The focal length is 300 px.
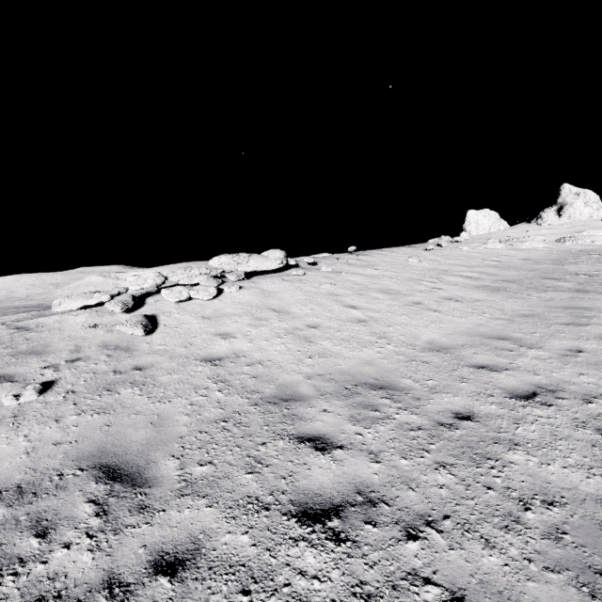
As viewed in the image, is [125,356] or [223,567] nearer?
[223,567]

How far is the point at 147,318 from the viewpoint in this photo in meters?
8.48

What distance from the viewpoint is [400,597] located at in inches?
91.5

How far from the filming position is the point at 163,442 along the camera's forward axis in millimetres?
4000

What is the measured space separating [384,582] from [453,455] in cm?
191

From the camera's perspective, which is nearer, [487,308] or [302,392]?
[302,392]

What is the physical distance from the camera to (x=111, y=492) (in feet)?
10.6

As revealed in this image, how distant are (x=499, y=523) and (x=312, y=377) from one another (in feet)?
11.4

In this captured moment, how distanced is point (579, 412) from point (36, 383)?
8.81 metres

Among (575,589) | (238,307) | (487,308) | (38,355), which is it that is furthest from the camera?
(487,308)

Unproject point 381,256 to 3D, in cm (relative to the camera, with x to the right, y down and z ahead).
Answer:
(471, -261, 1761)

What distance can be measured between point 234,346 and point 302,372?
1895 millimetres

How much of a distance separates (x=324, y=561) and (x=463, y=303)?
9432 mm

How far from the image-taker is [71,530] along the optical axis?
2812mm

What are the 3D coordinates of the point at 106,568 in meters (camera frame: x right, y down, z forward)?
(-1.61, 2.22, 2.50)

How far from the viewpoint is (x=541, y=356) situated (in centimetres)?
646

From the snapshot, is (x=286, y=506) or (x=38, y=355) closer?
(x=286, y=506)

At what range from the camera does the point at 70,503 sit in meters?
3.08

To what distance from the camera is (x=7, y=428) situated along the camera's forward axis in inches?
166

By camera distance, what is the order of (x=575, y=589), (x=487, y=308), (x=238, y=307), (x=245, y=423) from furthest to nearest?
(x=487, y=308), (x=238, y=307), (x=245, y=423), (x=575, y=589)

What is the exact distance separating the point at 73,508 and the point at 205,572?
161 cm

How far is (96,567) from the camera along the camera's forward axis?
250cm

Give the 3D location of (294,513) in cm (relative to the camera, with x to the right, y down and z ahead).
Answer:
(-6, 212, 301)
